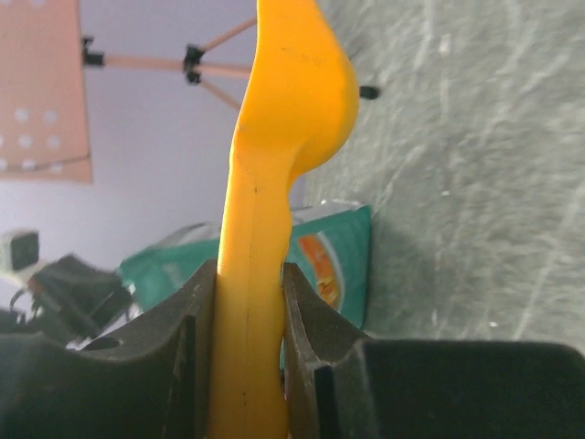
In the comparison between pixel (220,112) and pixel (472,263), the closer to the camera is pixel (472,263).
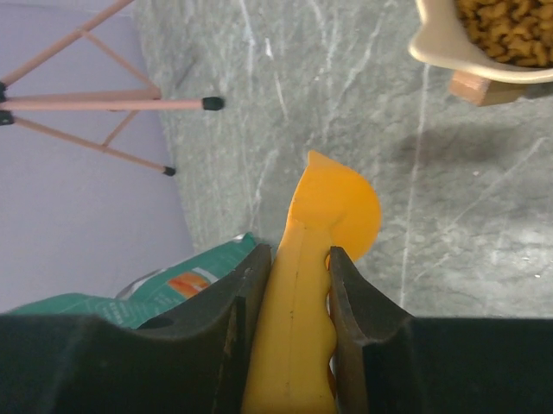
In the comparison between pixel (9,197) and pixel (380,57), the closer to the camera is pixel (380,57).
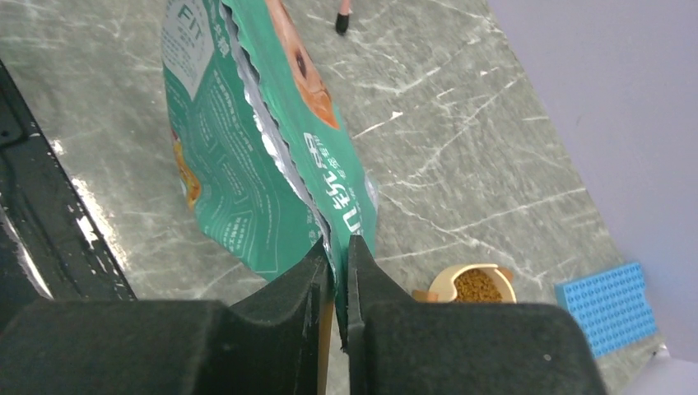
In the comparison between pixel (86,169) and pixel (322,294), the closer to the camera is pixel (322,294).
